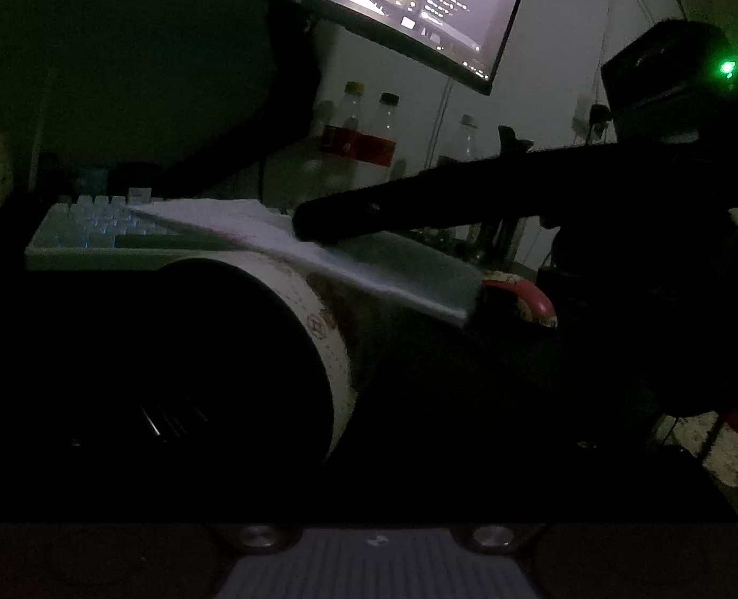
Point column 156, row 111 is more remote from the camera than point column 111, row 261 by 0.15 m.
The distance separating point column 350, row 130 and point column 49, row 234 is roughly 0.40 m.
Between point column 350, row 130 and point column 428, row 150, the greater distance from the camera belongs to point column 428, row 150.
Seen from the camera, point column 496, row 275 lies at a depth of 0.40 m.
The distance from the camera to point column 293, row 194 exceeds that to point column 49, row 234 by 0.31 m.
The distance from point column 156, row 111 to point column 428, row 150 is 0.44 m.
